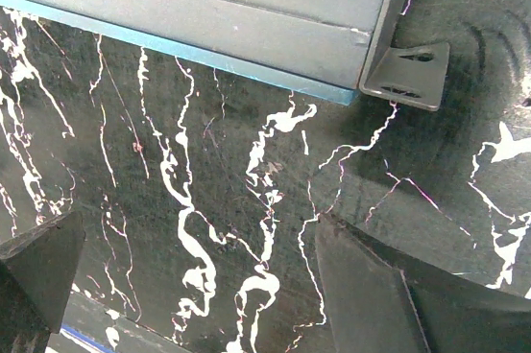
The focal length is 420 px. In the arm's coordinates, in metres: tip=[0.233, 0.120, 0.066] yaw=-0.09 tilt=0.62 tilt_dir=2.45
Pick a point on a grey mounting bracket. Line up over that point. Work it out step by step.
Grey mounting bracket: pixel (401, 79)
Where the gripper would land: (259, 157)
Error right in the image ≈ 0.055 m
Error up in the image ≈ 0.056 m
Image right, in the arm's axes = (cos(yaw), sin(yaw)) = (cos(-0.09), sin(-0.09)) = (0.996, -0.090)
Image up, in the arm's axes = (-sin(yaw), cos(yaw)) = (0.090, 0.996)
Move = error right * image right + error up * image up = 0.055 * (0.996, -0.090) + 0.056 * (0.090, 0.996) = (0.060, 0.051) m
Goal = tip + move = (0.233, 0.120) + (0.060, 0.051) = (0.293, 0.171) m
Length of the move = sqrt(0.060^2 + 0.051^2) = 0.079 m
Lined up to begin with (within 0.02 m)? 0.079 >= 0.02, so no
